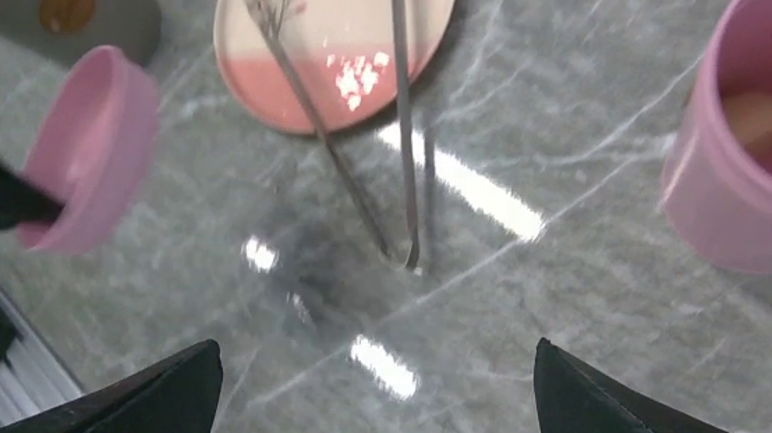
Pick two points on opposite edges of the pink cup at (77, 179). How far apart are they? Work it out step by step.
True size ≈ 10.2 cm
Endpoints: (40, 250), (138, 67)
Size in pixels = √((138 − 40)² + (250 − 67)²) = 208 px
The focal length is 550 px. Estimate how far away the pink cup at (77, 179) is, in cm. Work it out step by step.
Distance from the camera = focal length × true size / size in pixels = 550 × 10.2 / 208 = 27.0 cm
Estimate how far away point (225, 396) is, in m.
0.442
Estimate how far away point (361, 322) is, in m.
0.404
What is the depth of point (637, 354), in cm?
33.7
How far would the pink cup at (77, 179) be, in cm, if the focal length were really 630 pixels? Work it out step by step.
Distance from the camera = focal length × true size / size in pixels = 630 × 10.2 / 208 = 30.9 cm
